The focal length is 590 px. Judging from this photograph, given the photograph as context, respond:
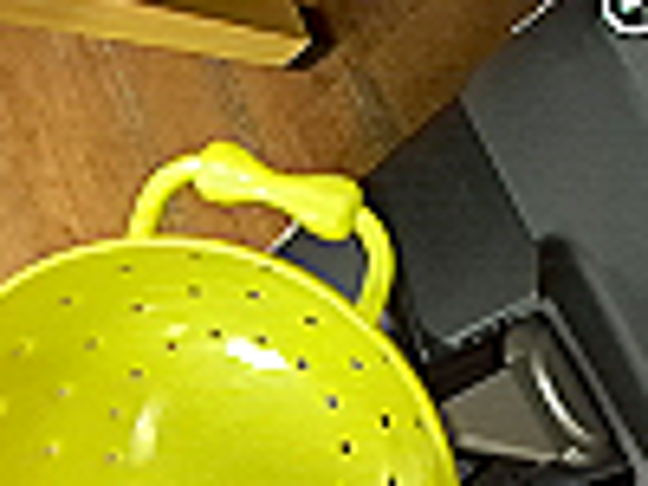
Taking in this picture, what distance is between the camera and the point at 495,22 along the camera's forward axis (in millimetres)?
816

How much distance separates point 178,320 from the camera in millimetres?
143

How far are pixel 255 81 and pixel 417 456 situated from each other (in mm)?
1094

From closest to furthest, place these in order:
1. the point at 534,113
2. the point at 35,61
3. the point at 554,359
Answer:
1. the point at 554,359
2. the point at 534,113
3. the point at 35,61

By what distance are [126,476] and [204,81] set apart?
3.943 ft

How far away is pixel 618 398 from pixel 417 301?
0.254 m

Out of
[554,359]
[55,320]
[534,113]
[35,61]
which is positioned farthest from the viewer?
[35,61]

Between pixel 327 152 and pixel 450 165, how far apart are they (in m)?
0.453

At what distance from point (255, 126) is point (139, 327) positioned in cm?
105.7

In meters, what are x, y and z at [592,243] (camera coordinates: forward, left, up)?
(0.473, -0.224, 0.000)

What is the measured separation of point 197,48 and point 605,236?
25.26 inches

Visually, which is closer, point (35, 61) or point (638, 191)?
point (638, 191)

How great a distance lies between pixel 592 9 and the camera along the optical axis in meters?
0.472

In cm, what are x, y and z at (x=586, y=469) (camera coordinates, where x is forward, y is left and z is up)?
(49.2, -23.1, -20.0)

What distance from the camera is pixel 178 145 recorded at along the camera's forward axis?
1350 millimetres

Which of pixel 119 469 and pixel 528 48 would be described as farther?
pixel 528 48

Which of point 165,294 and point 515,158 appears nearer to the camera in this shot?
point 165,294

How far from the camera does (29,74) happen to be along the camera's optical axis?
181.0 centimetres

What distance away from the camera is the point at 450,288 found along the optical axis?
0.612m

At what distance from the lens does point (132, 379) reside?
0.481 feet

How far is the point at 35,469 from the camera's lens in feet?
0.446

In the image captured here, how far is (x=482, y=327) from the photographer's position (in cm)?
58.2

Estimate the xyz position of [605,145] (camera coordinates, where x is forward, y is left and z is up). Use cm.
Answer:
(46.8, -23.1, 8.0)
